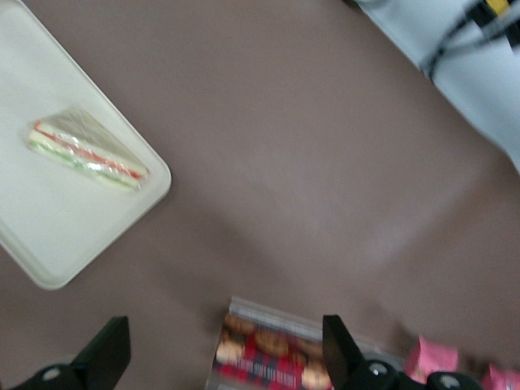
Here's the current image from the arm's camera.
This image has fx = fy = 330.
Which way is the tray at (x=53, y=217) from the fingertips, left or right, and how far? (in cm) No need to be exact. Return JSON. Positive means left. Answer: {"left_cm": 29}
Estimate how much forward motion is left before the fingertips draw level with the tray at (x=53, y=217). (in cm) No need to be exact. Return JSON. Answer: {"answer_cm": 34}
